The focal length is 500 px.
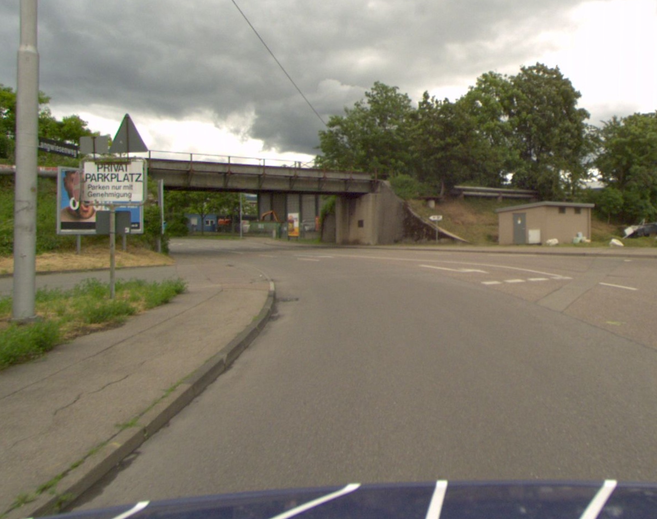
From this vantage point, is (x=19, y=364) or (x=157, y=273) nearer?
(x=19, y=364)

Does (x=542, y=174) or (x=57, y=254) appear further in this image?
(x=542, y=174)

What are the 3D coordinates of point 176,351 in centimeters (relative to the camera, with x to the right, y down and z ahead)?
(-188, 121, 737)

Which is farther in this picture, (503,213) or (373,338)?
(503,213)

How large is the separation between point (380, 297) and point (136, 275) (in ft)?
38.3

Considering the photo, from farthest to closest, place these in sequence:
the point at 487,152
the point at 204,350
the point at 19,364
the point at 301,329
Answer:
the point at 487,152
the point at 301,329
the point at 204,350
the point at 19,364

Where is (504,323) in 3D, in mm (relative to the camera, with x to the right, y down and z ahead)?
(2974, 1080, 7958)

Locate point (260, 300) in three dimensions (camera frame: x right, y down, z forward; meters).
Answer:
(-1.42, 0.93, 12.45)

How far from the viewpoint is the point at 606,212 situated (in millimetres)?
47669

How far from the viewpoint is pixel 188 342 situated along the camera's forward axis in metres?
7.97

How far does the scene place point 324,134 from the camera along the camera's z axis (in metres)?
49.4

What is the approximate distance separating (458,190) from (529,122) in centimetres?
1355

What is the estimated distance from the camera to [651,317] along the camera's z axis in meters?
7.25

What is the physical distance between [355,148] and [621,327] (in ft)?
159

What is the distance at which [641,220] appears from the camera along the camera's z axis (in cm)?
4811

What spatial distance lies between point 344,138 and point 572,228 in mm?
25539

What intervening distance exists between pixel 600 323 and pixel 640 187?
175 feet

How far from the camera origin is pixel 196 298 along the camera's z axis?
1274 cm

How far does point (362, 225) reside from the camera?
43676 mm

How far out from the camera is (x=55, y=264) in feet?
73.2

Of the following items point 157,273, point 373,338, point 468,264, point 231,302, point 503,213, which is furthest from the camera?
point 503,213

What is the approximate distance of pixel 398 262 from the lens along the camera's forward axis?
22756 mm

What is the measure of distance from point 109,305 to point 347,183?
107ft
